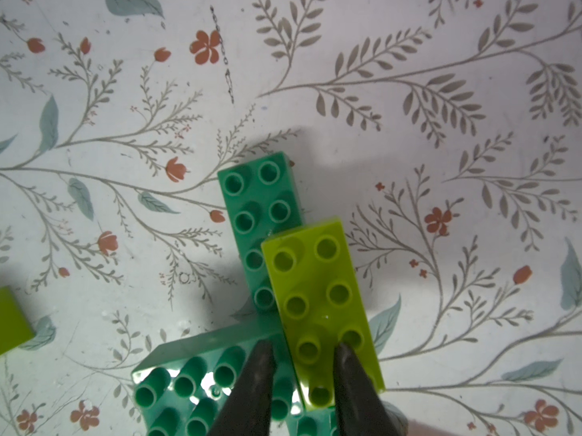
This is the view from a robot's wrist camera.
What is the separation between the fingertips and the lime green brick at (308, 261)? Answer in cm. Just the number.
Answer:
3.2
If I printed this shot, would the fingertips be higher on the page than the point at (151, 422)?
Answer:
yes
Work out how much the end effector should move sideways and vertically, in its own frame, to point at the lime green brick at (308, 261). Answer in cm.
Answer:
right 0.1; up 2.7
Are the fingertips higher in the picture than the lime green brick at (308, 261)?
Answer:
no
